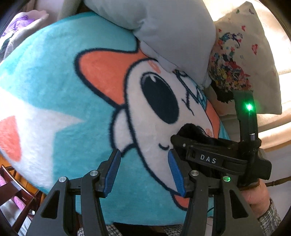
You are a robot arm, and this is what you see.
Operator: Out of the pale grey cushion @ (173,36) and point (64,58), which one is the farther away?
Robot: The pale grey cushion @ (173,36)
Operator: Determine the additional camera distance of point (134,158) over point (71,169).
Robot: 5.0 cm
Operator: Please tell me whether point (223,133) or point (180,71) is farther from the camera.
Robot: Point (223,133)
Operator: What's the depth of point (190,76) in this frame?
Robot: 29.0 cm
Operator: I'm wondering how far point (190,76) is from the pale grey cushion @ (173,36).
Robot: 14.9 cm
Operator: Tell me the distance between point (71,169) and point (64,58).
Robot: 14.4 cm
Operator: Checking: how far is point (79,35) from my camera right now?
Robot: 12.4 cm
